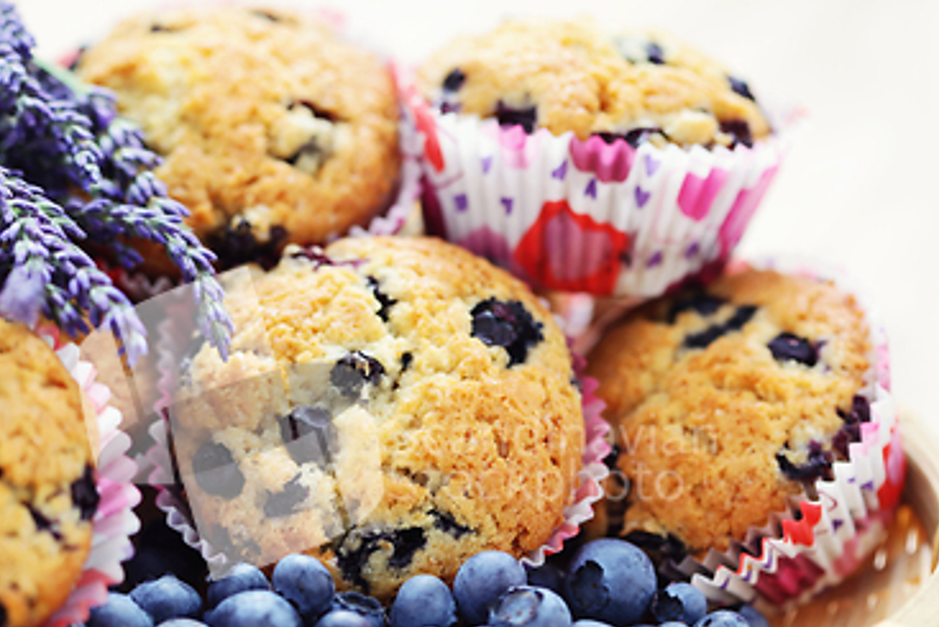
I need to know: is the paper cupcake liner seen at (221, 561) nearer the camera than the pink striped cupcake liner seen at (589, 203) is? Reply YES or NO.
YES
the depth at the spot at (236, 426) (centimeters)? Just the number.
23.9
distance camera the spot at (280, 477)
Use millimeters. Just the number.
234
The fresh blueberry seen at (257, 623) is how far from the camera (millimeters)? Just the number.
208
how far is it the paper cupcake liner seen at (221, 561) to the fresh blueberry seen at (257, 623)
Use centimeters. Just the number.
3.0
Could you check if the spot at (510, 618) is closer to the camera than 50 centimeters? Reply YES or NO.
YES
